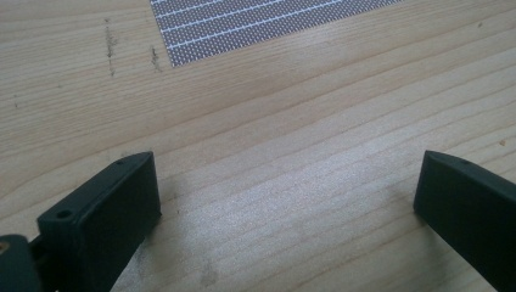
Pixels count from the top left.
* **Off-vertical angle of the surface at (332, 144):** 90 degrees
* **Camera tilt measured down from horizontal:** 65 degrees
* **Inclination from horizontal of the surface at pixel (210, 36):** 1 degree
